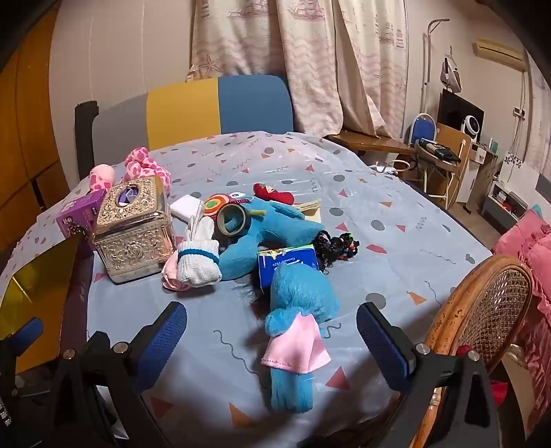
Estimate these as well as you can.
The depth of the blue doll near (299, 310) is 19.0cm.
The depth of the loose pink dress near (295, 348) is 16.5cm.
The depth of pixel (113, 182) is 38.9cm.
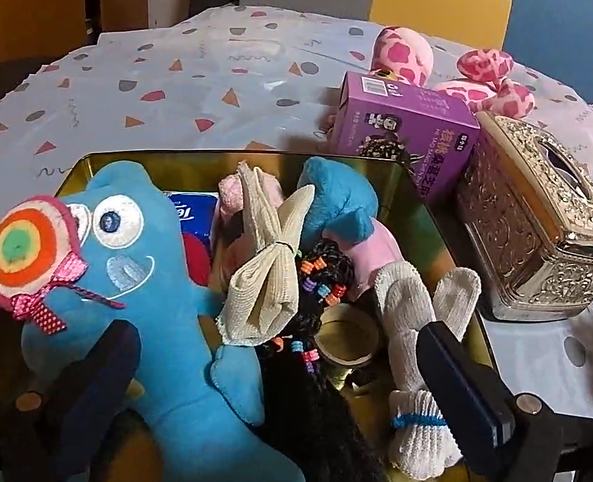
The depth of the black braided hair near (317, 409) is 18.7cm.
The depth of the blue plush near (159, 299) is 16.8cm.
The depth of pixel (175, 361) is 16.0cm.
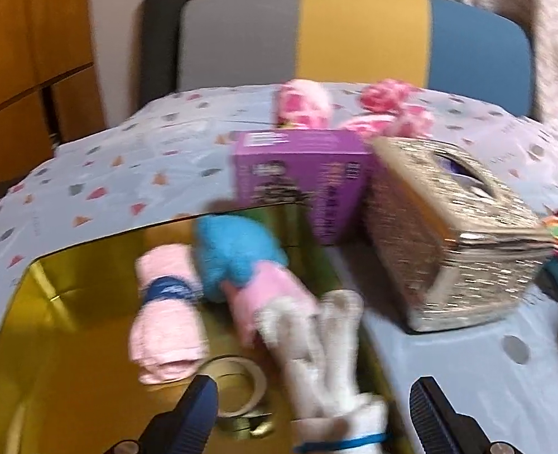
The depth of the gold tray near (37, 347) is 24.8cm.
The depth of pixel (429, 293) is 22.2cm.
The depth of pixel (210, 97) is 82.6cm.
